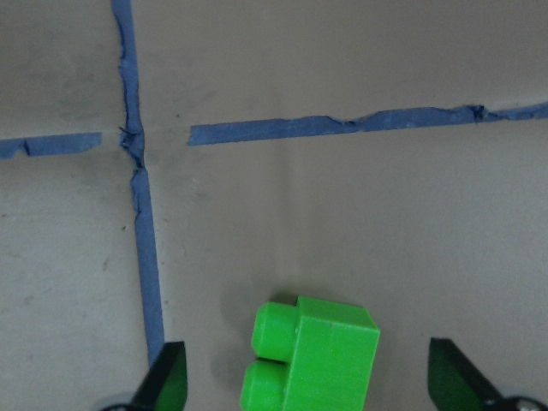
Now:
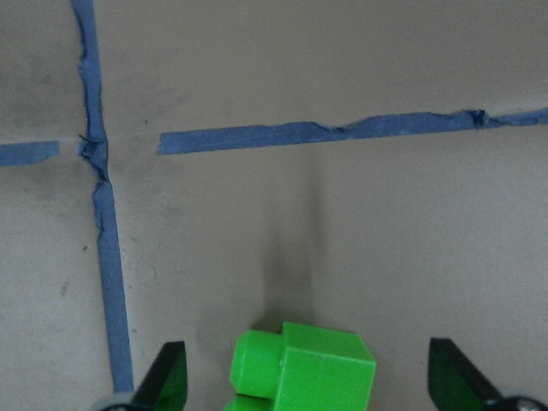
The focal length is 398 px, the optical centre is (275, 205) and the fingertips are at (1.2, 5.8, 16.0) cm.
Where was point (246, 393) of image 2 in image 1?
[265, 357]
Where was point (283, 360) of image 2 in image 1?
[298, 327]
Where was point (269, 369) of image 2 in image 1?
[286, 336]
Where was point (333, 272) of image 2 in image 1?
[343, 252]
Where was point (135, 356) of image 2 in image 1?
[167, 324]
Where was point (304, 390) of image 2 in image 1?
[316, 353]
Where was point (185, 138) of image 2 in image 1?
[213, 130]
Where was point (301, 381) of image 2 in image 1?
[314, 346]
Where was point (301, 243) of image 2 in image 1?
[315, 226]
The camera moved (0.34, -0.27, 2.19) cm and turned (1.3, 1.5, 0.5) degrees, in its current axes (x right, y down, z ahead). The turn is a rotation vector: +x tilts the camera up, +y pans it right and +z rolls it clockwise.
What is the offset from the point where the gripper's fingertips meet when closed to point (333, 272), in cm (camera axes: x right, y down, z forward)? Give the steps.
Match in image 1: (343, 252)
Lens distortion: small
Without the rotation = (343, 252) rotated by (-1.3, -1.5, -0.5) degrees = (333, 260)
Disparity in y = 260 − 272 = -12 px
Pixels from centre = 260 − 205 = 55 px
Depth = (focal length × move down − pixels from centre × move ahead) / disparity = (398 × (-0.27) − 55 × 2.19) / (-12) = (-107.46 − 120.45) / (-12) = -227.91 / (-12) = 19.0 cm
Right of the camera = (x − centre x) × depth / focal length = (333 − 275) × 19.0 / 398 = 2.8 cm
Down from the camera = (y − centre y) × depth / focal length = (272 − 205) × 19.0 / 398 = 3.2 cm
From the fingertips = (right, down, depth) − fingertips = (2.8, 3.2, 19.0) − (1.2, 5.8, 16.0) = (1.6, -2.6, 3.0) cm
Between the fingers? no
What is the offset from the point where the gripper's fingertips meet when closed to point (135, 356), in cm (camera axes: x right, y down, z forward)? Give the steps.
Match in image 1: (167, 324)
Lens distortion: small
Without the rotation = (167, 324) rotated by (-1.3, -1.5, -0.5) degrees = (156, 336)
Disparity in x = 156 − 135 = 21 px
Pixels from centre = 156 − 275 = -119 px
Depth = (focal length × move right − pixels from centre × move ahead) / disparity = (398 × 0.34 − (-119) × 2.19) / 21 = (135.32 − (-260.61)) / 21 = 395.93 / 21 = 18.9 cm
Right of the camera = (x − centre x) × depth / focal length = (135 − 275) × 18.9 / 398 = -6.6 cm
Down from the camera = (y − centre y) × depth / focal length = (356 − 205) × 18.9 / 398 = 7.2 cm
From the fingertips = (right, down, depth) − fingertips = (-6.6, 7.2, 18.9) − (1.2, 5.8, 16.0) = (-7.8, 1.4, 2.9) cm
Between the fingers? no
